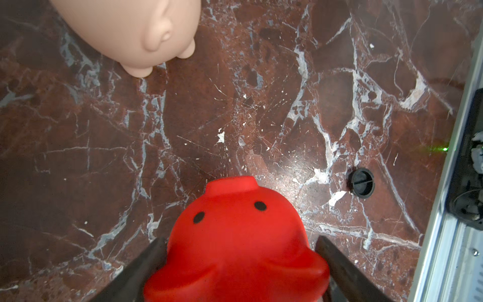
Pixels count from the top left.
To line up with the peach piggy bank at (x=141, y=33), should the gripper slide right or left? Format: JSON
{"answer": "left"}
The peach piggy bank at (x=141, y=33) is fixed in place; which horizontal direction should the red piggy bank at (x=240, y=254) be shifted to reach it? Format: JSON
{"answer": "left"}
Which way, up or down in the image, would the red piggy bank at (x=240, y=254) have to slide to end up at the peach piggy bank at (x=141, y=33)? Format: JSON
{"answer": "up"}
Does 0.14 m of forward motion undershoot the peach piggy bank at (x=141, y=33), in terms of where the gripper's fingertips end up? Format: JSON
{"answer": false}
